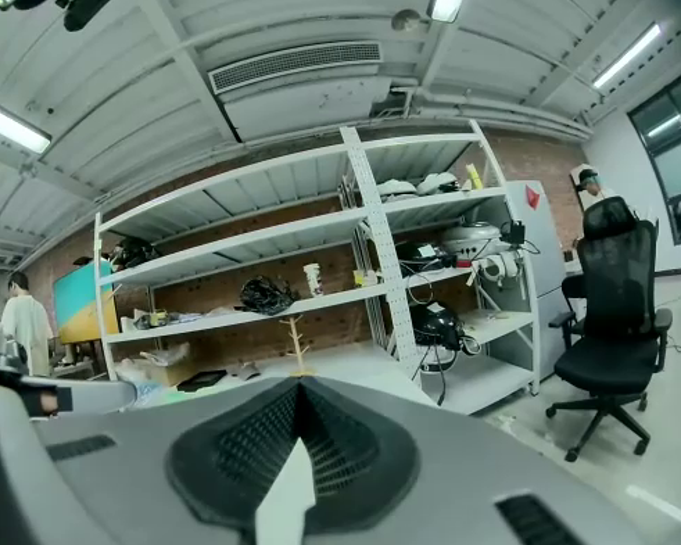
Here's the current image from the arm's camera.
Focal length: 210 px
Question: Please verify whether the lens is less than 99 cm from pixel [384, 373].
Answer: Yes

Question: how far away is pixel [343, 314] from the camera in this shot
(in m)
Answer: 1.740 m

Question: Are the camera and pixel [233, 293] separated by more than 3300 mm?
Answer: No

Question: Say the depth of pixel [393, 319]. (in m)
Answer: 1.091 m

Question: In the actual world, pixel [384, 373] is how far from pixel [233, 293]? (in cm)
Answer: 149.1 cm

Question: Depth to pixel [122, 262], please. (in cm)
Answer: 93.5 cm

